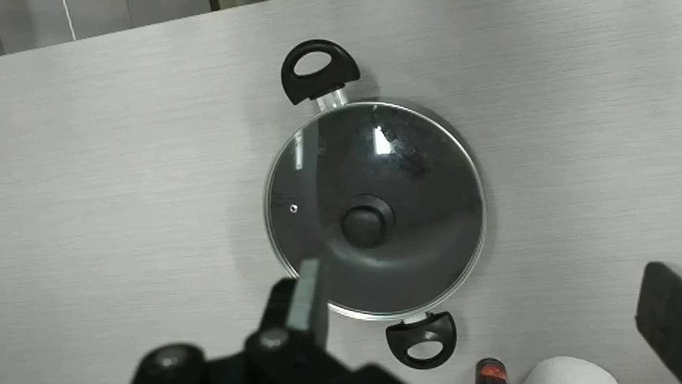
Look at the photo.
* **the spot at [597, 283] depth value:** 0.69 metres
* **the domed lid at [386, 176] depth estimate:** 0.62 metres
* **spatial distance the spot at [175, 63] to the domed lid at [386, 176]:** 0.33 metres
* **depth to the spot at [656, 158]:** 0.63 metres
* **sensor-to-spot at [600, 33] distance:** 0.62 metres
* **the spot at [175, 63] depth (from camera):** 0.76 metres
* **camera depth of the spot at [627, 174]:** 0.65 metres
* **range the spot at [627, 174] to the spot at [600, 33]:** 0.16 metres
